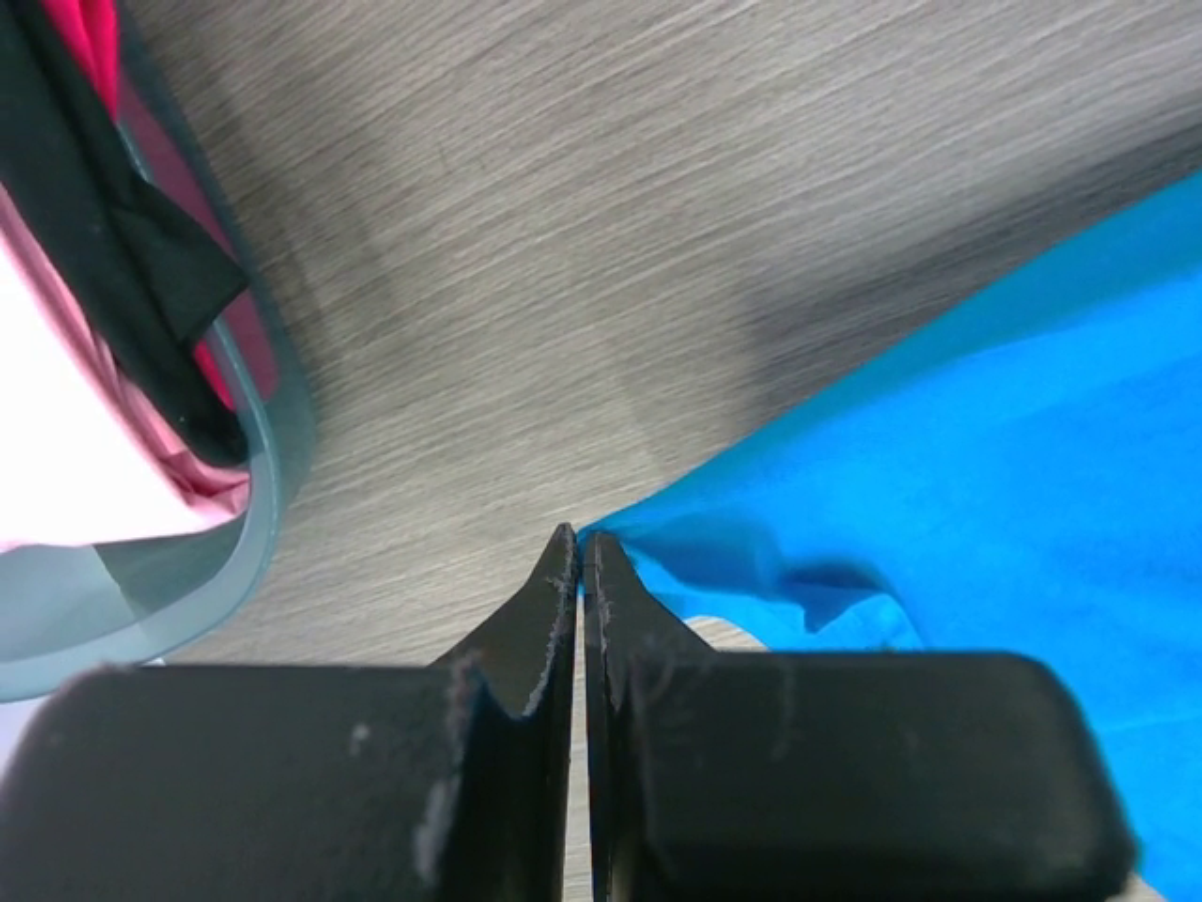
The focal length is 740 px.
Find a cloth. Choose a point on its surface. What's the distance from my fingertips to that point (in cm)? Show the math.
Where the fingertips would meet: at (586, 545), depth ≈ 14.9 cm
Cloth: at (139, 264), depth ≈ 21.6 cm
Forward = object depth - fingertip depth = 21.6 - 14.9 = 6.7 cm
Right of the fingertips ≈ -13.4 cm
Down from the fingertips ≈ -7.5 cm
Straight-line distance = √(forward² + right² + down²) = √(6.7² + (-13.4)² + (-7.5)²) = 16.8 cm
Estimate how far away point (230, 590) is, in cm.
26.5
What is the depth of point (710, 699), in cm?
3.3
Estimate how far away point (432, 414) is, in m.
0.310
